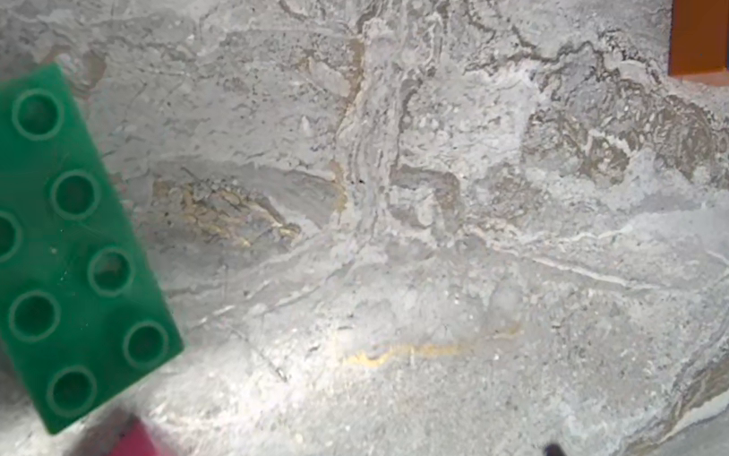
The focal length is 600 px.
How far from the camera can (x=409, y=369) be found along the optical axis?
0.611ft

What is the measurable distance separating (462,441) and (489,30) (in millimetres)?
119

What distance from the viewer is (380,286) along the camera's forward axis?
178 mm

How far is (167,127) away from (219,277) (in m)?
0.038

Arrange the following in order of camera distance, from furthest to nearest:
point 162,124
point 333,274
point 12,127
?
point 333,274 → point 162,124 → point 12,127

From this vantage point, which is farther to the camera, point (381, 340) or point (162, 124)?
point (381, 340)

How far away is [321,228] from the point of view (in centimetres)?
16.5

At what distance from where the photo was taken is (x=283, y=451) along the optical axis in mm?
166

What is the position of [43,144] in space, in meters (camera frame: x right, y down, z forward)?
(-0.062, -0.015, 0.107)

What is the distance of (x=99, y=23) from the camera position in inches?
5.02

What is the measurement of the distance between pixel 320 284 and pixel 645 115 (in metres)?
0.138

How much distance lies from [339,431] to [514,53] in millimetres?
120

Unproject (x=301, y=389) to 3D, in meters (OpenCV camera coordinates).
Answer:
(-0.019, 0.040, 0.167)

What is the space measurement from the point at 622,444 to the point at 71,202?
0.210m

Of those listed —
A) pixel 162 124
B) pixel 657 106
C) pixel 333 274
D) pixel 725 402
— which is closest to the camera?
pixel 162 124

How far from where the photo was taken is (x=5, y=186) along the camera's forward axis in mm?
104

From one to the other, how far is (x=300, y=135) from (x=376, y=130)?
0.024 metres

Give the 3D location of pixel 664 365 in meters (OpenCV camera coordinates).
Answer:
(0.106, 0.045, 0.249)

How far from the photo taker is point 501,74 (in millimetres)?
194

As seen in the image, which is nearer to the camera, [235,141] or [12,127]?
[12,127]

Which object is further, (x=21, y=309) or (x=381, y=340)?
(x=381, y=340)

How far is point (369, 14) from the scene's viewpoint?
0.166 m

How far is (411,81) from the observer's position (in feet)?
0.579
